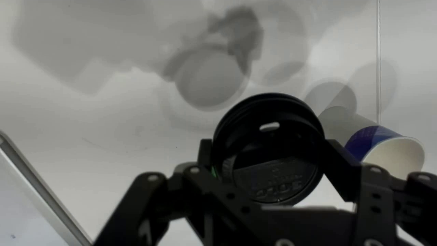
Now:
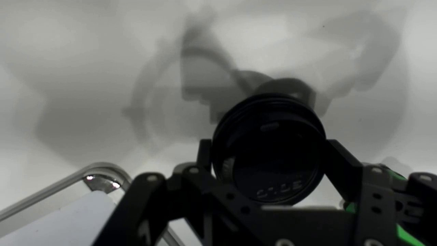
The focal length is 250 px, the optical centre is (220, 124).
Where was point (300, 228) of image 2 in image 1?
on the gripper
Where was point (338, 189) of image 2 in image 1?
on the gripper
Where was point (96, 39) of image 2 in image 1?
out of view
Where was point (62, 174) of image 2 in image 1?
out of view
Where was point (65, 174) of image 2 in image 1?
out of view
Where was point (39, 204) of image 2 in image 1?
out of view
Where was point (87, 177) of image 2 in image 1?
out of view
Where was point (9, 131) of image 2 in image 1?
out of view
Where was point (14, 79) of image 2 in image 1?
out of view
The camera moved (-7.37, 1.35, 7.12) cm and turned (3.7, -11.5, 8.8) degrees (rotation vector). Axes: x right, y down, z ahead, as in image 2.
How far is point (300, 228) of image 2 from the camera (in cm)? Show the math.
In image 1: it moves with the camera, so can't triangulate
Depth by eye ≈ 8.7 cm
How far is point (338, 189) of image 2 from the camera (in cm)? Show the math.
In image 1: it moves with the camera, so can't triangulate
Depth by eye ≈ 14.4 cm
